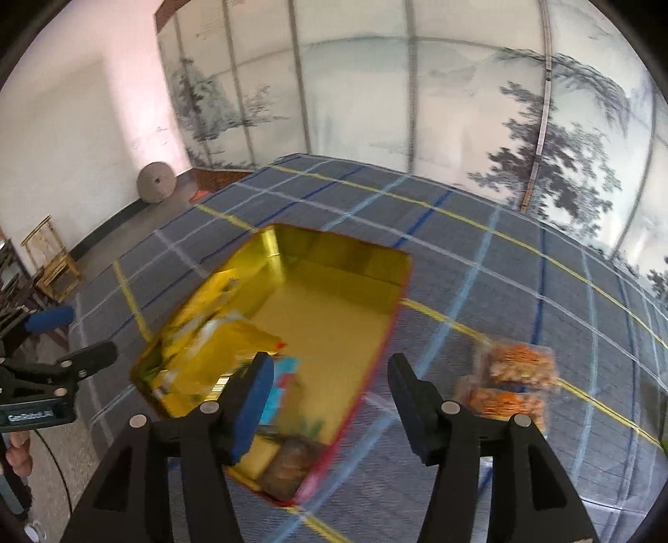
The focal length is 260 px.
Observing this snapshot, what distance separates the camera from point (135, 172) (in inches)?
78.76

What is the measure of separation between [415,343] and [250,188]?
1.523 feet

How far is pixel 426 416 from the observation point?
0.071 m

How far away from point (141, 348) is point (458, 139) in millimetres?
1048

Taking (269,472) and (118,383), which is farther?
(118,383)

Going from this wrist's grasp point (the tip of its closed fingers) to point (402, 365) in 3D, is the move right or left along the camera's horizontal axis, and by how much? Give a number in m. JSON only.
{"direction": "right", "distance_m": 0.029}

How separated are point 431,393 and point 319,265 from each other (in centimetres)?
24.0

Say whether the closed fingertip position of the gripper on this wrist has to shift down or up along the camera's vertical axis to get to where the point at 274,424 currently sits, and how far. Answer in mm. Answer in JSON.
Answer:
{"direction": "down", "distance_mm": 54}

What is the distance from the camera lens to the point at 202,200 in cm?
50.0

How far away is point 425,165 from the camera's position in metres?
0.896

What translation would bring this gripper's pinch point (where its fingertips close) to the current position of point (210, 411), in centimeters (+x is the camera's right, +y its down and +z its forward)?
(-3.9, 0.3, -6.0)

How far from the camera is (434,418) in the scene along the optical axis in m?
0.069

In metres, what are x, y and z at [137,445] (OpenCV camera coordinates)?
(-0.055, 0.045, 0.048)

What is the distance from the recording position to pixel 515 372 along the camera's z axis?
17.3 cm

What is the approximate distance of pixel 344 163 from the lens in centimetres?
57.4

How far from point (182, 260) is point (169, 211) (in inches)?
88.33

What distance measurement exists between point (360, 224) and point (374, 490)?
33.4 cm

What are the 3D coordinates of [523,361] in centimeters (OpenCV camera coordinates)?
(17.6, 6.5, 17.6)

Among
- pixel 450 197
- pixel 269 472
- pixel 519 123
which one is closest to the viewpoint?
pixel 269 472

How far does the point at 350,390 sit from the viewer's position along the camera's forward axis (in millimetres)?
200

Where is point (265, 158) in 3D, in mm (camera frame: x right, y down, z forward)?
(-372, -767, 1335)

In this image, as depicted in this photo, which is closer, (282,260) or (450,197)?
(282,260)

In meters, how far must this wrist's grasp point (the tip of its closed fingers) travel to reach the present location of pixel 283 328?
0.129

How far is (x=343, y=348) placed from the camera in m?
0.229

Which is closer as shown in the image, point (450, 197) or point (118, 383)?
point (118, 383)

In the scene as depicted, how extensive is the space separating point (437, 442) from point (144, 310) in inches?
13.98

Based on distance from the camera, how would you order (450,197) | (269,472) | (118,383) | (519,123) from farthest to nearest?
(519,123)
(450,197)
(118,383)
(269,472)
